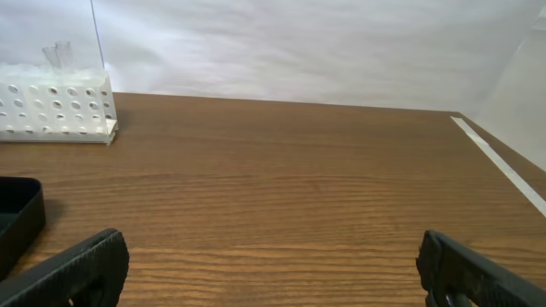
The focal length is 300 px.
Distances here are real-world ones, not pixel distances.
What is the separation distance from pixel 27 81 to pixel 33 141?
0.287 ft

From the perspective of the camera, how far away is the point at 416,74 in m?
0.64

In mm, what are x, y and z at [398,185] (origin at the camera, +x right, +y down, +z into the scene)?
(180, 46, 432)

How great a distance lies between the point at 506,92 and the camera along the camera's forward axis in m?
0.67

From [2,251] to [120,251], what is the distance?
0.22 metres

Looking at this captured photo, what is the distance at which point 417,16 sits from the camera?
1.884 ft

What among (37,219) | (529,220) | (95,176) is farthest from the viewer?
(529,220)

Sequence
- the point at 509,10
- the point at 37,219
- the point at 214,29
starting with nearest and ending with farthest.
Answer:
1. the point at 37,219
2. the point at 214,29
3. the point at 509,10

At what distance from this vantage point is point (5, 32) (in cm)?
51.0

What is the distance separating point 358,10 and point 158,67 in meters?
0.39

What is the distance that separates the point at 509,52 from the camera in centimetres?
64.1

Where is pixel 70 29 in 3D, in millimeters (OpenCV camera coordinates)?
(-351, -216, 520)

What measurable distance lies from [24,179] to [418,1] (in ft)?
2.15

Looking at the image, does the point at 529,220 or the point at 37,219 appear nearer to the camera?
the point at 37,219

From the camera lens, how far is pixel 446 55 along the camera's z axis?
0.63 meters

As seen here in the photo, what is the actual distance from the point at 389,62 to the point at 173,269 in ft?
1.83

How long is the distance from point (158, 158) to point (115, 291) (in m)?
0.35

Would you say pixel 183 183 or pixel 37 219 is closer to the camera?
pixel 37 219

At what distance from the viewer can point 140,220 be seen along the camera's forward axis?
0.32 meters

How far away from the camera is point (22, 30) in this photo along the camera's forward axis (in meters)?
0.51

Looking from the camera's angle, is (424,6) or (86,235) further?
(424,6)

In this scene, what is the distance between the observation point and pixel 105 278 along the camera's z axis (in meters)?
0.09

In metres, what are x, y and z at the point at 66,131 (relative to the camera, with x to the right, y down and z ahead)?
(-0.287, -0.031, 0.416)
